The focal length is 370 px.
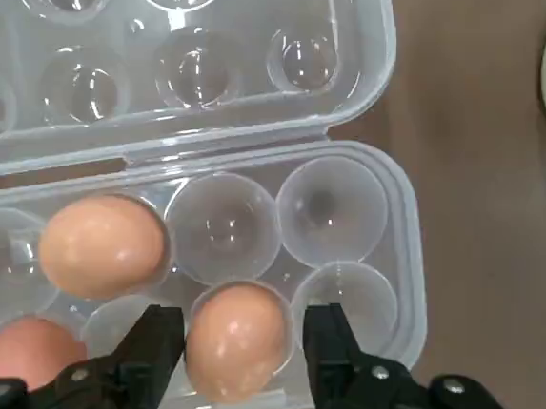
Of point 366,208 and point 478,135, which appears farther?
point 478,135

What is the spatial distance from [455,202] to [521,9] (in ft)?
0.317

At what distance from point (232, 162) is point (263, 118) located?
2.4cm

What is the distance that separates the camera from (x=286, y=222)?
166mm

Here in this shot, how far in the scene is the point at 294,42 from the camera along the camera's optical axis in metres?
0.159

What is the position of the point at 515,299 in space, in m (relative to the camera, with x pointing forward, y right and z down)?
(0.202, 0.133, 0.052)

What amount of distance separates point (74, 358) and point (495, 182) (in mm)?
216

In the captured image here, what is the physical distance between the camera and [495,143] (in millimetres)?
185

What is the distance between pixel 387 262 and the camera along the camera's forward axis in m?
0.163

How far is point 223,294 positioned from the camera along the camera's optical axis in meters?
0.154

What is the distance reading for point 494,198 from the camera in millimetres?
190

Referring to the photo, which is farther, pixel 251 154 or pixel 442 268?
pixel 442 268

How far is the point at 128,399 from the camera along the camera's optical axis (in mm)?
95

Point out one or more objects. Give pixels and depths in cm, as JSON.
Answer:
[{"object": "egg", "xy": [238, 335], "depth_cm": 14.0}]

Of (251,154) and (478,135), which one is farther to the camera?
(478,135)

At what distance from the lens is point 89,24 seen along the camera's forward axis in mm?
154

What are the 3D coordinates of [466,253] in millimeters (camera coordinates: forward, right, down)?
(194, 102, 26)

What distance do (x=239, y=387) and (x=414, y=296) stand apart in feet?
0.265
